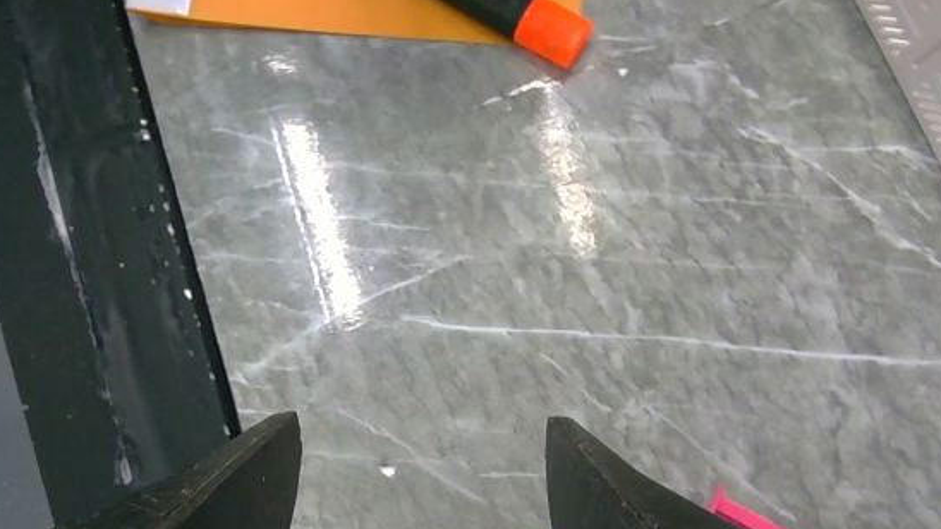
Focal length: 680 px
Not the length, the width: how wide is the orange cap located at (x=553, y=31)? About 4 centimeters.
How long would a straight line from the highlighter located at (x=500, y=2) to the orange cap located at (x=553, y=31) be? My estimate is 3 centimeters.
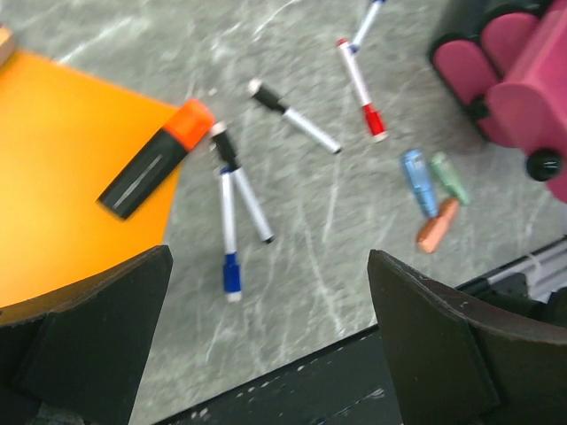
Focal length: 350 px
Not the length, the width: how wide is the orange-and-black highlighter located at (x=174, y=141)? About 3 centimeters.
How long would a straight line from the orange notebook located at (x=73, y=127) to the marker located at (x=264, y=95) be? My estimate is 15 centimeters.
